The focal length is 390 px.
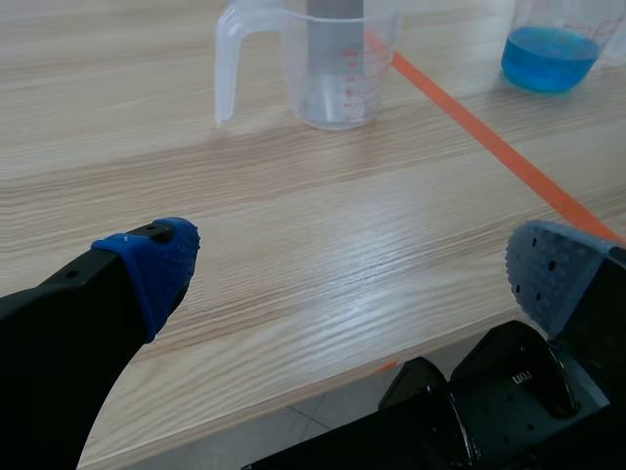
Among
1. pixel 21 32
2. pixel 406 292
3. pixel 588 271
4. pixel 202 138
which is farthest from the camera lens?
pixel 21 32

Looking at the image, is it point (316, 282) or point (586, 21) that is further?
point (586, 21)

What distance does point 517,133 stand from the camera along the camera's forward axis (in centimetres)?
31.3

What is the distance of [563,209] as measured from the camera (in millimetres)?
254

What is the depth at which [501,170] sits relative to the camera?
27.9 cm

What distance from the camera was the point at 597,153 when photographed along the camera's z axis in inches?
11.69

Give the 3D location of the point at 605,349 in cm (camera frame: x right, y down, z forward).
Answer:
(6.0, 2.2, 7.8)

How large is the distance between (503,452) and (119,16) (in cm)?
64.2

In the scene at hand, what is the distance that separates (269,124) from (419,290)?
18.6 cm

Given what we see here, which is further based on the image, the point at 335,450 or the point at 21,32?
the point at 21,32

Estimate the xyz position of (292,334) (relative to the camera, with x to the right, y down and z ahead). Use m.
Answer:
(-0.012, 0.046, 0.190)

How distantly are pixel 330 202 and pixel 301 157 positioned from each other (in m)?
0.053

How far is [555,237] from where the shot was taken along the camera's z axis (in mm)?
89

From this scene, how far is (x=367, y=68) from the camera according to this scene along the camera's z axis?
26.1 cm

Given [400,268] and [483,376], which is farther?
[483,376]

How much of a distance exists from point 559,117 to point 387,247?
22.6cm

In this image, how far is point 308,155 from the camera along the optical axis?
28.7cm

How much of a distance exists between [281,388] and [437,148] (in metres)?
0.216

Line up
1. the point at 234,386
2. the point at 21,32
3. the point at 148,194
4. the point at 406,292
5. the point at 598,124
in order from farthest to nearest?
the point at 21,32 → the point at 598,124 → the point at 148,194 → the point at 406,292 → the point at 234,386

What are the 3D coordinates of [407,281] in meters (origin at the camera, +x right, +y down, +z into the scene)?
(0.050, 0.022, 0.212)

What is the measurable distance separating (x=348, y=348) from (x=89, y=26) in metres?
0.489

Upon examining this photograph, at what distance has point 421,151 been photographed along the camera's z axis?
11.55 inches

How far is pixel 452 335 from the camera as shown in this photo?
193mm
